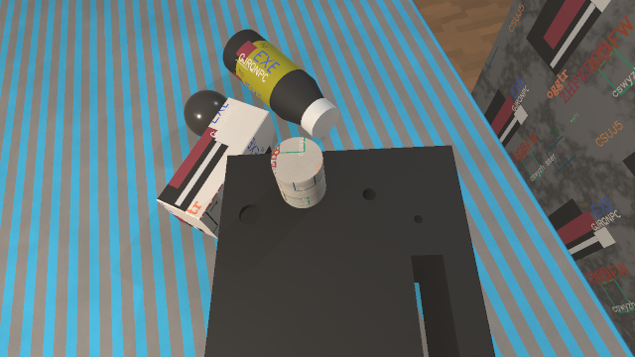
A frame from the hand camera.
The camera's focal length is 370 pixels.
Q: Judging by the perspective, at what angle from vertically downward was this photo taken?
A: 27°
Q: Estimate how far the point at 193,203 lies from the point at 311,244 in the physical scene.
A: 9.5 cm
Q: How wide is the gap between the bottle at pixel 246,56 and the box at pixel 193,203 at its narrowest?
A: 1.2 cm
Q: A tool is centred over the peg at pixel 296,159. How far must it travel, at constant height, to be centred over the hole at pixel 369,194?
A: 3.8 cm
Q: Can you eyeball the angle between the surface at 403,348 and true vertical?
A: 90°
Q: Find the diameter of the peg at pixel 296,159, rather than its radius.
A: 2.6 cm
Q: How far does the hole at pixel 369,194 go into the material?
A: 1.5 cm
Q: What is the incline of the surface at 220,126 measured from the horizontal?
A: 0°
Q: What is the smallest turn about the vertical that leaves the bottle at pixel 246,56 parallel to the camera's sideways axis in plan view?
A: 48°
